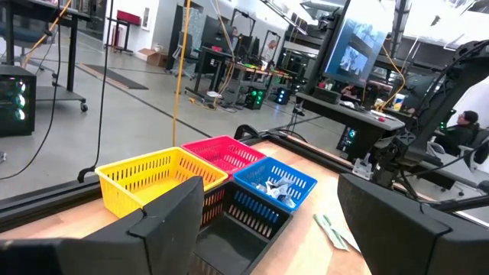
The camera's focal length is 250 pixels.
**Question:** Report the distance the yellow bin at column 149, row 176 lies ahead of the fingertips along the gripper's heading. [centimetres] A rough figure will do. Say it as you would aloud.
**Answer:** Twenty-four centimetres

**Question:** How far left/right must the TCP travel to sit in line with the blue bin at column 274, row 183 (centimetres)? A rough figure will do. Say it as you would aloud.
**Answer:** Right: five centimetres

**Question:** need to line the fingers up with the red bin at column 222, row 153, which way, left or right?
**Answer:** Left

**Question:** Work out how far left or right the yellow bin at column 149, row 176 is from the claw. [centimetres] A rough figure will do. Say it as you would aloud.
**Answer:** Left: sixteen centimetres

**Question:** I need to point straight at the black bin at column 230, row 244. How much left/right, how much up/down (centimetres)? A rough figure will do. Say it as you would aloud.
**Answer:** Left: three centimetres, then down: nineteen centimetres

**Question:** What's the z-distance of the black bin at column 230, row 244 from the camera (centimetres)? A rough figure will do. Say it as you would aloud.
**Answer:** Thirty-four centimetres

**Question:** How much approach distance remains between the fingertips and the red bin at column 222, row 153 (centimetres)? A rough figure will do. Say it as you would aloud.
**Answer:** Forty-one centimetres

